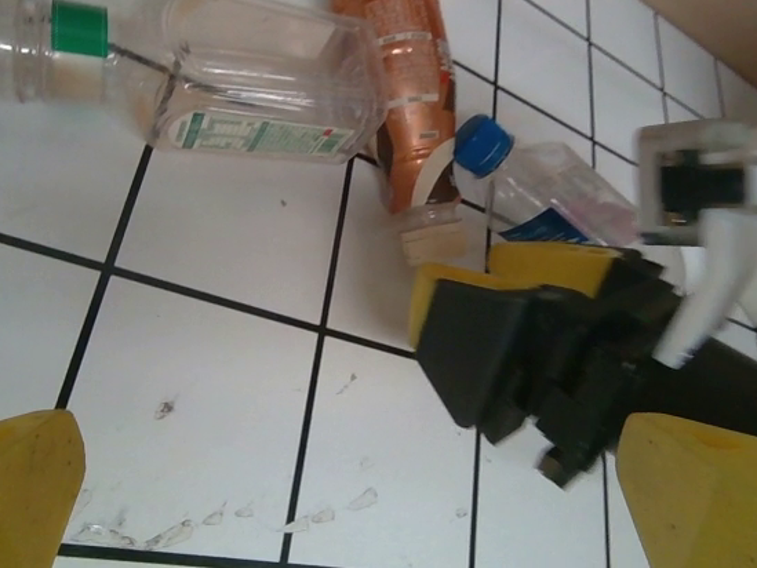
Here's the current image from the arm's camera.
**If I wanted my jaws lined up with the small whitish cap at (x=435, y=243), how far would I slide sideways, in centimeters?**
My estimate is 4.5 centimeters right.

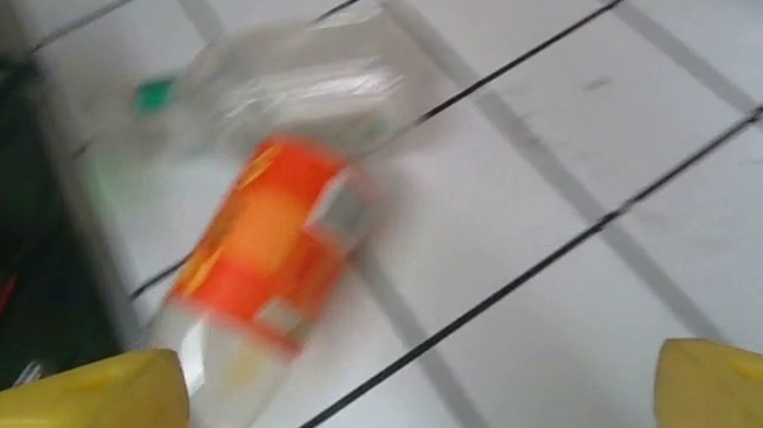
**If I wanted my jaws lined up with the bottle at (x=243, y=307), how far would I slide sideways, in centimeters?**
My estimate is 6.1 centimeters left.

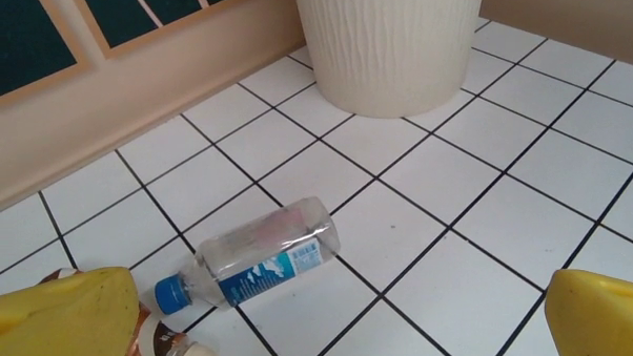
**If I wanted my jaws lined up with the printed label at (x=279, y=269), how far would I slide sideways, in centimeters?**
My estimate is 5.0 centimeters left.

